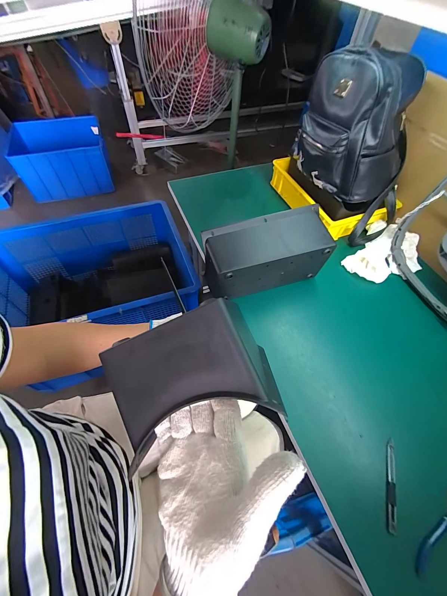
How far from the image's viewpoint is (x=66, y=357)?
37.3 cm

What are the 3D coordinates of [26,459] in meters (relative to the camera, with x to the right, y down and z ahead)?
(-0.150, 0.123, 0.195)

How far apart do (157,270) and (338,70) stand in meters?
0.96

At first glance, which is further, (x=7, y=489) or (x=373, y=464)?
(x=373, y=464)

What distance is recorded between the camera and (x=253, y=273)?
55.5cm

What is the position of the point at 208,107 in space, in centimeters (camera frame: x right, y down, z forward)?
(-6.9, -88.4, 118.7)

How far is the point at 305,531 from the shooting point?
72.3 cm

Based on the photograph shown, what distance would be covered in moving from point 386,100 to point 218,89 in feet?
2.65

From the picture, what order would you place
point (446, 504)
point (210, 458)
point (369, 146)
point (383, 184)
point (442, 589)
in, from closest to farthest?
point (210, 458) → point (442, 589) → point (446, 504) → point (369, 146) → point (383, 184)

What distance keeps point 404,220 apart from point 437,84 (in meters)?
0.30

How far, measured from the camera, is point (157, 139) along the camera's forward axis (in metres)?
2.00

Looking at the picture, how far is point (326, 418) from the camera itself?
0.50 m

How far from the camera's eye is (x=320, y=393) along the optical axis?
0.52 metres

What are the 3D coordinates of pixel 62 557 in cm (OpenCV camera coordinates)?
(-11.6, 18.7, 18.4)

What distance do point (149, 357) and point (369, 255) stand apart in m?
0.70

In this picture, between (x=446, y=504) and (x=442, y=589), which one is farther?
(x=446, y=504)

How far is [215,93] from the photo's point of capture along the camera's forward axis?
1.11 metres

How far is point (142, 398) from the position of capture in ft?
0.79

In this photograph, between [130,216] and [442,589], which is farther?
[130,216]

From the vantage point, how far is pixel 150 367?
23.9 centimetres

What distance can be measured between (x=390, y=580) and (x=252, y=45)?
1.33 meters

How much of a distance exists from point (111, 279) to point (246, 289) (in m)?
0.81

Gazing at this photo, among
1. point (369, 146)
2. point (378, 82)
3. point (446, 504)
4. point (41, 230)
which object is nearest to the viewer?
point (446, 504)
